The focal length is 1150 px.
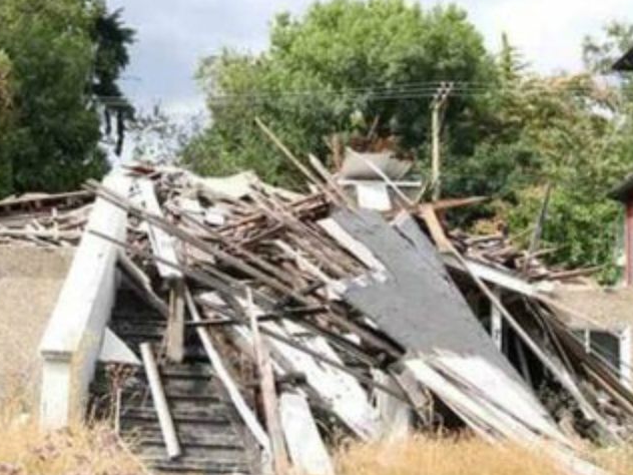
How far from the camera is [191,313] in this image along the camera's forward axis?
1116 cm

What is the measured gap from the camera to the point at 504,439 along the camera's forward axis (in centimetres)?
859

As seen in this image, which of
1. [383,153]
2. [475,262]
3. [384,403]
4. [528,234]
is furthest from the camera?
[528,234]

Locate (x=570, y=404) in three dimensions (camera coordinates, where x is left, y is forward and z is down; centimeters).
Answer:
(-242, 1145, 159)

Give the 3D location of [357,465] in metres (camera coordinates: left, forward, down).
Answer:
(-0.24, 7.22, 1.40)

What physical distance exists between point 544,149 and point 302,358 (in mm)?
25299

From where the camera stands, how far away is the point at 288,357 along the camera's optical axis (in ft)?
35.4

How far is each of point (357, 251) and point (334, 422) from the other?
7.67 feet

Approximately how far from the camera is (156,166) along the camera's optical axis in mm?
17472

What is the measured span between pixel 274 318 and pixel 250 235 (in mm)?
1886

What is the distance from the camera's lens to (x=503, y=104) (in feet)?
128

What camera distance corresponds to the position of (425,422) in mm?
9476

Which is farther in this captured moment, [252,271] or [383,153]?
[383,153]

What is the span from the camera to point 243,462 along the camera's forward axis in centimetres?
866

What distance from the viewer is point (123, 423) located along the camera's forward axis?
939cm

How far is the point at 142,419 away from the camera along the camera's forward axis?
31.2 ft

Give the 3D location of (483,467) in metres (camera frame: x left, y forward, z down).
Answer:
(-0.98, 7.05, 1.36)

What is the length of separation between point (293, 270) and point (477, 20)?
30.3m

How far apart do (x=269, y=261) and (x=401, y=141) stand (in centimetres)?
2479

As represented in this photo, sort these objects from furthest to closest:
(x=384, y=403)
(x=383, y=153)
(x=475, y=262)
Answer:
1. (x=383, y=153)
2. (x=475, y=262)
3. (x=384, y=403)

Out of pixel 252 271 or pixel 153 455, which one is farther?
pixel 252 271

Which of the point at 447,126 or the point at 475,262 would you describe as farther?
the point at 447,126

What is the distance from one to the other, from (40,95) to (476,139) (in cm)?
1449
